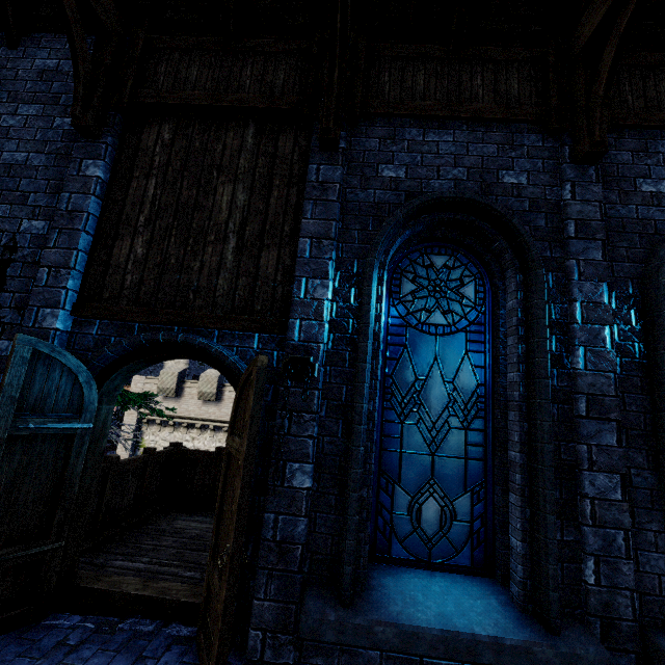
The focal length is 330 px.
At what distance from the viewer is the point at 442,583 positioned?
3.28 metres

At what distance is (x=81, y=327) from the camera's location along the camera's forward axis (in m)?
3.88

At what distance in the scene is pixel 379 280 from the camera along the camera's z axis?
369 cm

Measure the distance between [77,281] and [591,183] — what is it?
6100 mm

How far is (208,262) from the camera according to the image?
13.0 ft

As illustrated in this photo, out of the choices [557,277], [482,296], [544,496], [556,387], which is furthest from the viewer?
[482,296]

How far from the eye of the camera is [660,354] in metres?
3.31

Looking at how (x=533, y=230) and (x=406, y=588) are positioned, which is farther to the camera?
(x=533, y=230)

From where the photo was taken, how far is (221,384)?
24.5m

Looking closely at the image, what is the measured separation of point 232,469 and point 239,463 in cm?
43

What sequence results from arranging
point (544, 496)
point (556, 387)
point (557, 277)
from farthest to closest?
point (557, 277) > point (556, 387) > point (544, 496)

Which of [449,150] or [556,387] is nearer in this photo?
[556,387]

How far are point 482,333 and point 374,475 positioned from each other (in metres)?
2.09

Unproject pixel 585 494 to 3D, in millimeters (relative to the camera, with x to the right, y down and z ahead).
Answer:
(2394, 1529, 3146)

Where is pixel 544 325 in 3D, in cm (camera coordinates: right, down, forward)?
(210, -7, 329)

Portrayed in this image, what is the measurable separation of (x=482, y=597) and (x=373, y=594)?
105 cm

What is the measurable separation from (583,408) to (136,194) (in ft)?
18.5

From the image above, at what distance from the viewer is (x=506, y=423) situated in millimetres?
3648

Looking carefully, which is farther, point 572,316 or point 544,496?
point 572,316

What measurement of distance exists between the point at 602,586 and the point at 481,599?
105 centimetres

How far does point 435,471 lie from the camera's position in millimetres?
3676

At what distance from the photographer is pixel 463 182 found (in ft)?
13.0

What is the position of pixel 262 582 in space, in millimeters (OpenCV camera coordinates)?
(-653, 2325, 3094)
